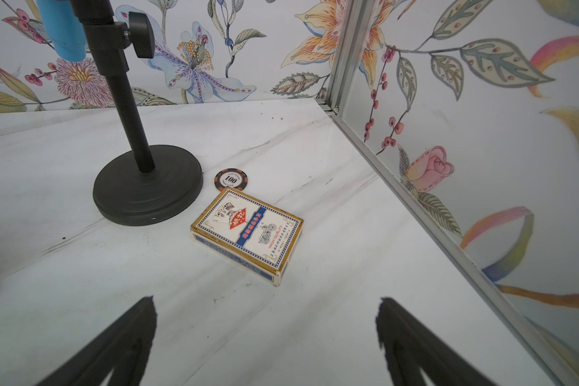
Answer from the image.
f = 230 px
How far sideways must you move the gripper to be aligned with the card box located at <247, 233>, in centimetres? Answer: Left 1.8 cm
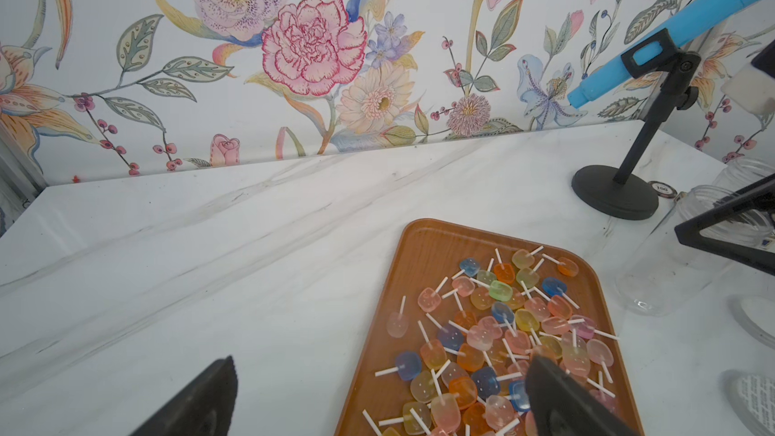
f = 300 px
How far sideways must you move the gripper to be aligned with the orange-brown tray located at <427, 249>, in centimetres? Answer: Right 5.5 cm
